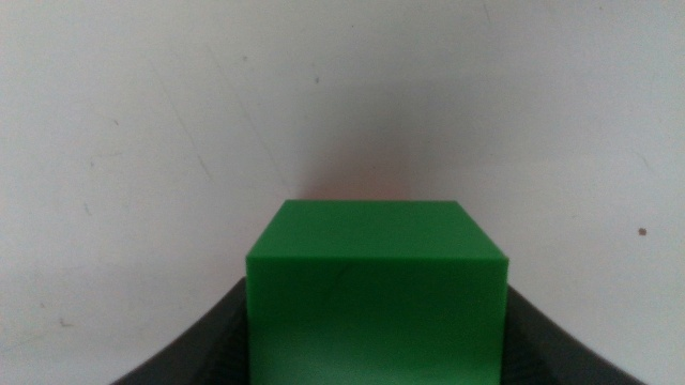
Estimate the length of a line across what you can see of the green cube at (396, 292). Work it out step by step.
Physical size ≈ 4.9 cm
Endpoints: (247, 292), (505, 292)
Size in the image = 505 - 247 = 258 px
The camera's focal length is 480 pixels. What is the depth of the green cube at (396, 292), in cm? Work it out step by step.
Depth = focal length × physical size / size in the image = 480 × 4.9 / 258 = 9.1 cm
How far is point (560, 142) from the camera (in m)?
0.192
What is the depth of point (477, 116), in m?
0.190
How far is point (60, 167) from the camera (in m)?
0.185
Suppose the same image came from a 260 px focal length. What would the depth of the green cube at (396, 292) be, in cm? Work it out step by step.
Depth = focal length × physical size / size in the image = 260 × 4.9 / 258 = 4.9 cm
